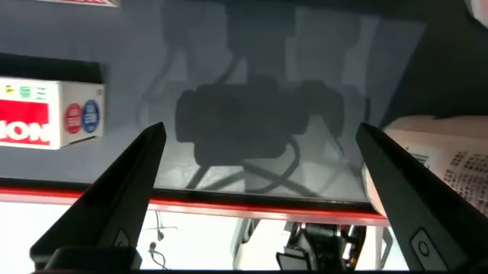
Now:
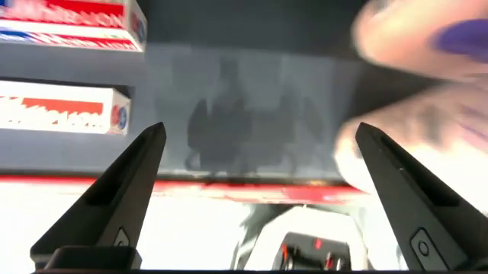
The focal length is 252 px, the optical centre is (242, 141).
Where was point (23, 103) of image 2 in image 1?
out of view
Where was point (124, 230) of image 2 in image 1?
on the gripper
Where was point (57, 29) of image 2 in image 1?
out of view
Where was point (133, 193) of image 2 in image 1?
on the gripper
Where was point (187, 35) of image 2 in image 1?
out of view
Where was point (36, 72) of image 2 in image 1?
out of view
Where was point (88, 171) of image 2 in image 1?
[52, 183]
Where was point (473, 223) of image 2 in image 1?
on the gripper
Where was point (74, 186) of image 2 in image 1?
[37, 200]
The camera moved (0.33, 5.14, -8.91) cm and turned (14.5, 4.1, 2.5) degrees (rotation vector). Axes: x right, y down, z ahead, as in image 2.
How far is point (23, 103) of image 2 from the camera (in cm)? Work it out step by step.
Match in image 1: out of view, so can't triangulate
Depth by eye ≈ 21.0 cm
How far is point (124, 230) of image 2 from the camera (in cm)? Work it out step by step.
Match in image 1: it moves with the camera, so can't triangulate
Depth by eye ≈ 8.6 cm
